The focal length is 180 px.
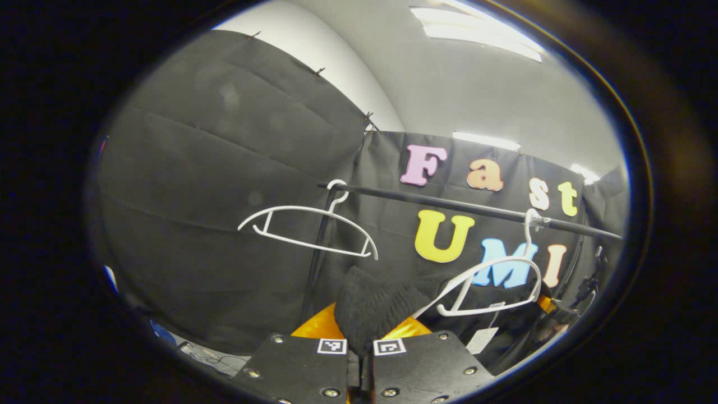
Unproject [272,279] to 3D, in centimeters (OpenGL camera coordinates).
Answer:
(-47.5, -46.7, -83.2)

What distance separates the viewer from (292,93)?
78.1 cm

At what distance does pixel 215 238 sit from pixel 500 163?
66.67 inches

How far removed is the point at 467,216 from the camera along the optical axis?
3.003 feet

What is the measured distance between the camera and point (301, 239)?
3.229 feet

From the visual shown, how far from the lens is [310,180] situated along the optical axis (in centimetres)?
100.2

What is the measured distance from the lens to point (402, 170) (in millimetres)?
1250

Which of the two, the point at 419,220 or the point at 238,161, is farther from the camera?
the point at 419,220

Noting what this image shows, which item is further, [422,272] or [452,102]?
[452,102]

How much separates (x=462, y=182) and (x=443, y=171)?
15.5 cm

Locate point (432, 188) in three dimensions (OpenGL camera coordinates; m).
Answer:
(0.485, 0.123, -1.111)

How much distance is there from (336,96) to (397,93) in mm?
1781

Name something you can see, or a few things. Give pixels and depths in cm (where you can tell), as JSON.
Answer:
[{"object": "black rail", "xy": [449, 203], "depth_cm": 30.3}, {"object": "black knitted garment", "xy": [373, 303]}, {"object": "pale tag", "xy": [481, 339]}]

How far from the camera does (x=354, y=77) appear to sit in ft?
5.07

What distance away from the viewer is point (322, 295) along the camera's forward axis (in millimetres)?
1044

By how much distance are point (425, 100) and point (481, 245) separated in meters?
2.55

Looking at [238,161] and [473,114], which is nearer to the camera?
[238,161]

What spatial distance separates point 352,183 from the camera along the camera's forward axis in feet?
4.22
